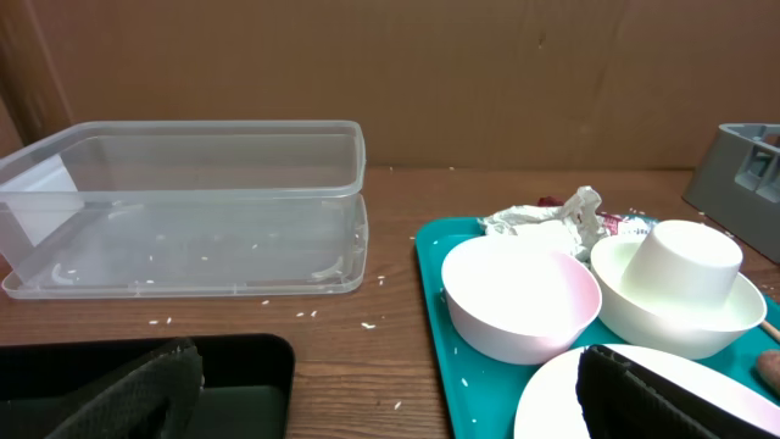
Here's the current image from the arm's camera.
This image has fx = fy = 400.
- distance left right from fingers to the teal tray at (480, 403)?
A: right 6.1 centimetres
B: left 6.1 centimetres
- A
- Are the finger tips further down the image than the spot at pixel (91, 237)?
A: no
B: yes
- B
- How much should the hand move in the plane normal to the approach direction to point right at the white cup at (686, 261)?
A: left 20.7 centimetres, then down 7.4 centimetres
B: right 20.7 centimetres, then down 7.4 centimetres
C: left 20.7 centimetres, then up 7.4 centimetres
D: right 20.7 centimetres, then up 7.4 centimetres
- B
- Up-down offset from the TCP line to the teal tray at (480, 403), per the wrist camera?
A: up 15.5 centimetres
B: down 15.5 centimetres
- B
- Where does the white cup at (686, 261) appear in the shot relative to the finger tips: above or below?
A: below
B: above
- B
